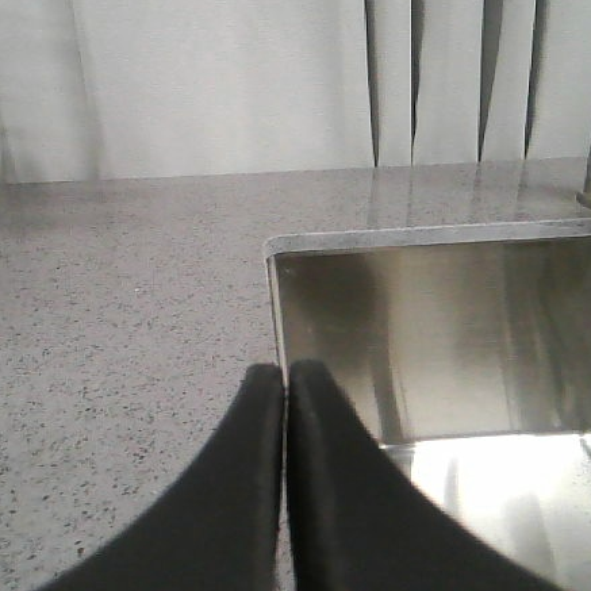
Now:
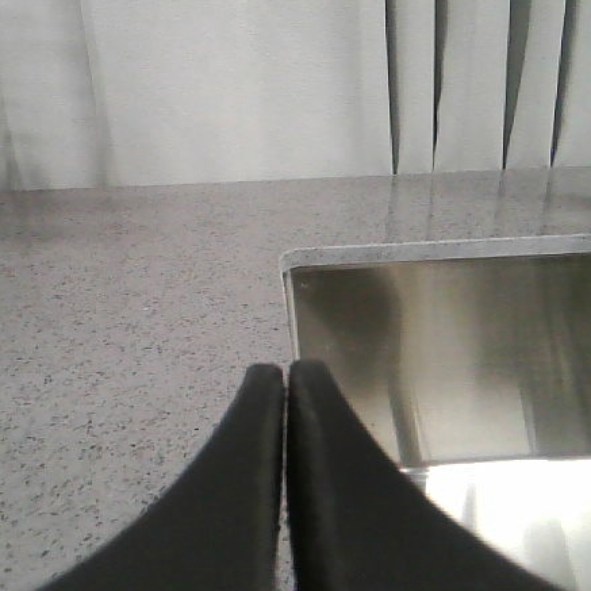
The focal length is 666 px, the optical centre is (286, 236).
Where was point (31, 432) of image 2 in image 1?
[31, 397]
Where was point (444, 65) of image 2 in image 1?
[421, 62]
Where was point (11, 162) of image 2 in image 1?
[6, 156]
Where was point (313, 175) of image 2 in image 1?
[297, 168]
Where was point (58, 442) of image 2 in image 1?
[56, 406]
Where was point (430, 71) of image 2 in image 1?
[409, 67]
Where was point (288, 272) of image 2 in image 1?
[272, 257]
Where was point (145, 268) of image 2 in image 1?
[136, 254]
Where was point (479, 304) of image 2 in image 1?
[453, 288]
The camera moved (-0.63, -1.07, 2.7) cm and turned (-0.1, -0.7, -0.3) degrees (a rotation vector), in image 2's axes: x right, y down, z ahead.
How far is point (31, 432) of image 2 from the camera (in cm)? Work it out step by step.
Same point in image 1: (31, 397)
Lens distortion: small
With the camera's turn undone = (31, 397) rotated by (0.1, 0.7, 0.3) degrees = (40, 394)
Disparity in y = 394 - 432 = -38 px
Pixels from centre = 394 - 236 = 158 px
Depth = (focal length × move down - pixels from centre × move ahead) / disparity = (666 × (-1.07) - 158 × 2.7) / (-38) = (-712.62 - 426.6) / (-38) = -1139.22 / (-38) = 30.0 cm
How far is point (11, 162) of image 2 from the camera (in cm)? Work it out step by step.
Same point in image 1: (6, 156)
Lens distortion: small
With the camera's turn undone = (6, 156) rotated by (0.1, 0.7, 0.3) degrees = (16, 154)
Disparity in y = 154 - 162 = -8 px, too small to triangulate
Depth ≈ 63.4 cm
